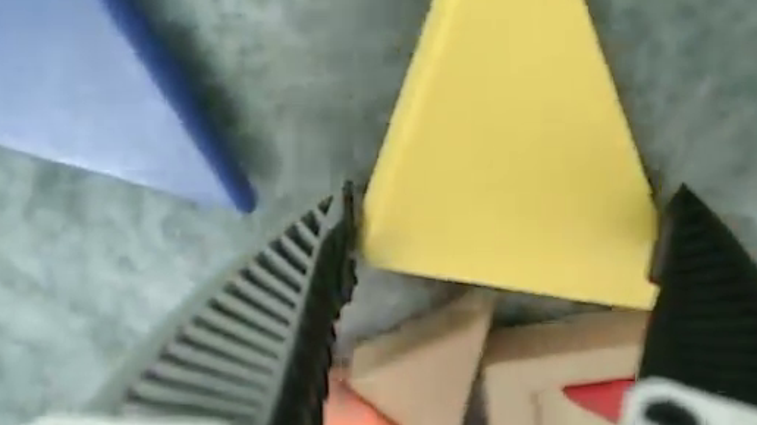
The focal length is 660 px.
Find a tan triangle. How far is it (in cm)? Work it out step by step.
Location: (424, 365)
Edges: (360, 346), (474, 377)
Size in pixels = sqrt((474 - 360)^2 + (377 - 346)^2) = 118 px
Actual size: about 2.4 cm
Depth = focal length * actual size / size in pixels = 660 * 2.4 / 118 = 13.4 cm
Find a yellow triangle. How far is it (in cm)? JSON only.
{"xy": [512, 109], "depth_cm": 10.7}
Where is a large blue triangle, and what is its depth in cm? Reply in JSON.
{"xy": [57, 52], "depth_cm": 9.6}
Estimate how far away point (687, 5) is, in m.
0.107
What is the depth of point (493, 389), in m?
0.136
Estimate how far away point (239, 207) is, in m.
0.112
